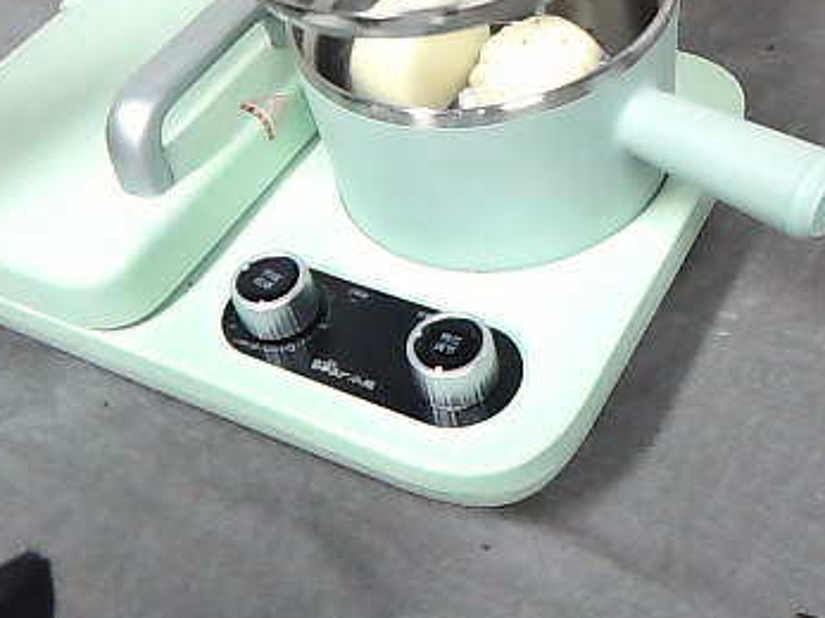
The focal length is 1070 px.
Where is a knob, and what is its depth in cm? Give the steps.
Location: (276, 300)
Opposite edges: (259, 257), (291, 336)
Size in the image = sqrt((291 - 259)^2 + (336 - 257)^2) = 85 px
Actual size: about 3.7 cm
Distance = focal length * actual size / size in the image = 1070 * 3.7 / 85 = 46.6 cm
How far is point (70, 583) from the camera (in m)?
0.442
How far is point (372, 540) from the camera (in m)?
0.433
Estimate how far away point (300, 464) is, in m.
0.462
